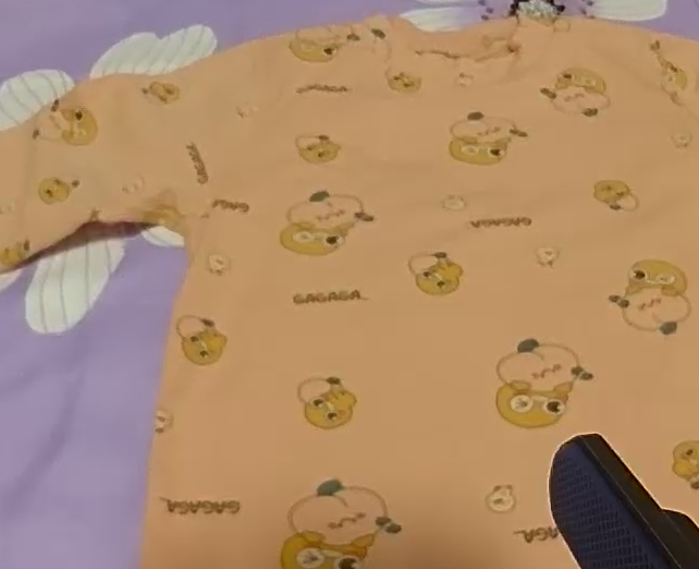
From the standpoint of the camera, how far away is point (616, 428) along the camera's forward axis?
283 mm

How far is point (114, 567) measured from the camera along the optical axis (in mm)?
257

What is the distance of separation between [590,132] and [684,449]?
0.643 ft

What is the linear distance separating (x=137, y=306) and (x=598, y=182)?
0.260m

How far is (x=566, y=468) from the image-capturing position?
0.110 metres

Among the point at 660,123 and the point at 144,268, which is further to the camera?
the point at 660,123

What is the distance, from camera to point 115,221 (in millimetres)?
366

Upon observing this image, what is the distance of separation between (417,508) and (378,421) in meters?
0.043

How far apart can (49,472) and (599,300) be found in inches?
10.91

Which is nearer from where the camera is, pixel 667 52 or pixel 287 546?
pixel 287 546

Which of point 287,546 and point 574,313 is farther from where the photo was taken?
point 574,313

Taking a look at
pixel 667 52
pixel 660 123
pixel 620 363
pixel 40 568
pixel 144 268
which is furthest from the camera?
pixel 667 52

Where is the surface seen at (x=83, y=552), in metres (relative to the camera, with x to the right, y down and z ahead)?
(-0.113, 0.119, 0.261)

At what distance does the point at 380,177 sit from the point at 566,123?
0.123 m

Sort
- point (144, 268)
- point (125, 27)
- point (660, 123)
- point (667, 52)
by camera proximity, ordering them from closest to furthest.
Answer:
point (144, 268)
point (660, 123)
point (667, 52)
point (125, 27)

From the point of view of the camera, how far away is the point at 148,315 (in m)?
0.330

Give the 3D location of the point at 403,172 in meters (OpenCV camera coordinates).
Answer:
(0.030, -0.061, 0.368)

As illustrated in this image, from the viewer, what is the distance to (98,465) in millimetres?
284

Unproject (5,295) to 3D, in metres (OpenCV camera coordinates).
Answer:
(-0.189, 0.008, 0.338)

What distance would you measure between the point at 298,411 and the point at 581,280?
0.155m

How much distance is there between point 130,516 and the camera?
0.888ft

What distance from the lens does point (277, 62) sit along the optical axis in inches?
16.80

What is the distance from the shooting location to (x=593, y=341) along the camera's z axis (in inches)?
12.15
